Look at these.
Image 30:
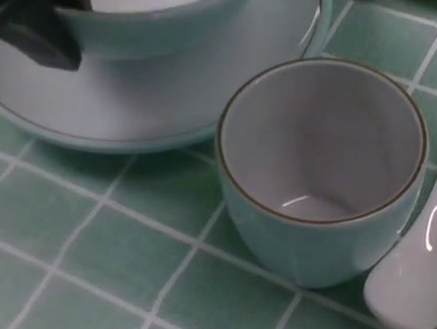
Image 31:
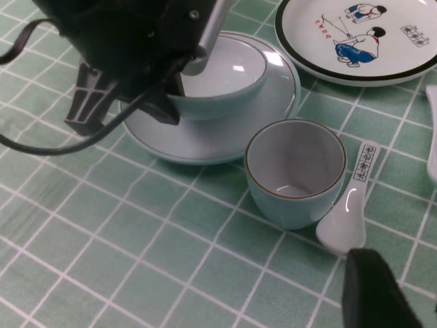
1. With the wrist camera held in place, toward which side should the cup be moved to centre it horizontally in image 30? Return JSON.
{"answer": "left"}
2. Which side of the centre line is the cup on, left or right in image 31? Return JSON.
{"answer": "right"}
